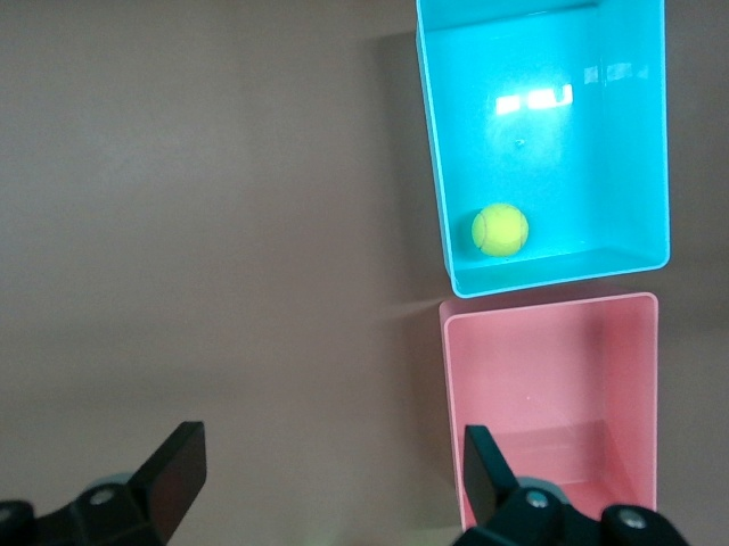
Prompt: Check whether the width of the tennis ball located at 499,230 is under 20 centimetres.
Response: Yes

Prompt: Between the tennis ball located at 499,230 and the pink bin located at 550,366, how far is it? Round it. Spell it out.
Response: Twenty-two centimetres

Prompt: From the camera's point of view, is the tennis ball located at 499,230 or the pink bin located at 550,366 farther away?
Response: The pink bin

Prompt: What is the depth value of the blue bin located at 545,90? Round it. Spell it out.
Response: Fifty-five centimetres

